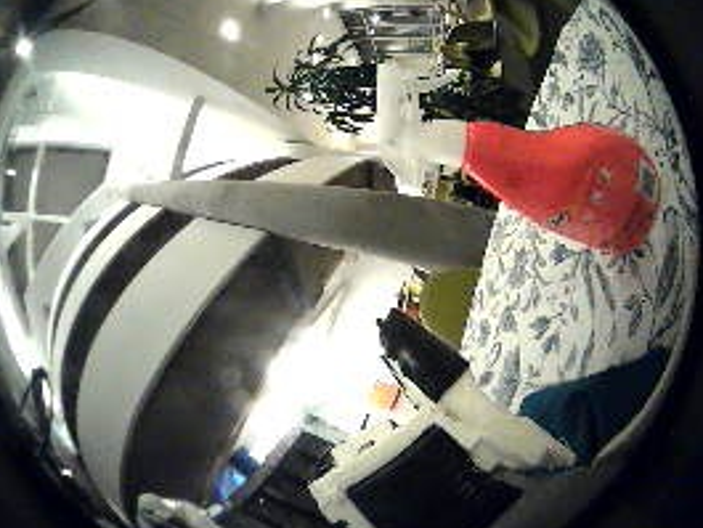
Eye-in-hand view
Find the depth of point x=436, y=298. 128.4cm
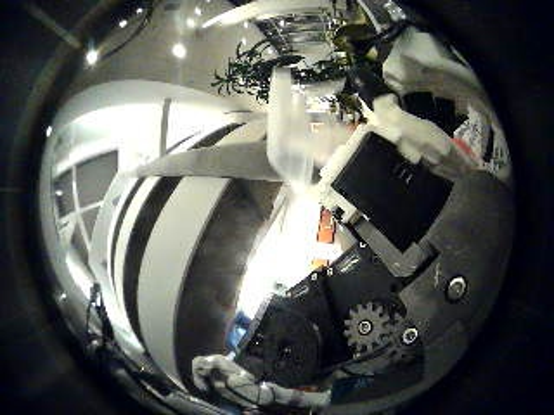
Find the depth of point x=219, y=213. 194.2cm
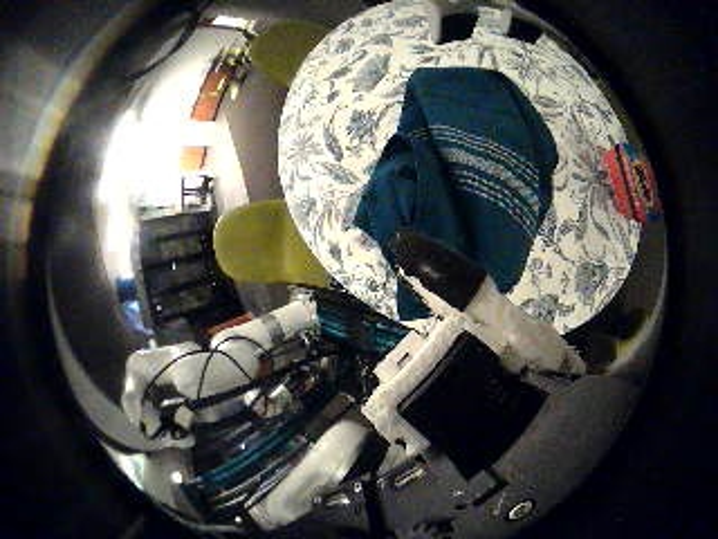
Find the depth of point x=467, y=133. 13.1cm
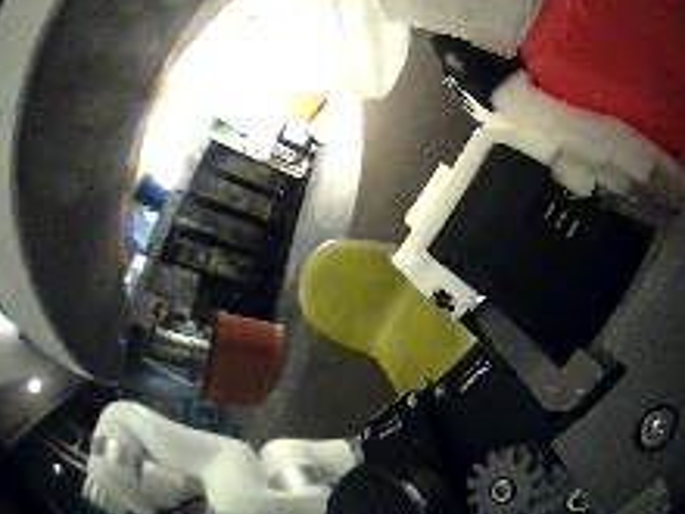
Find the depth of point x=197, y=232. 303.9cm
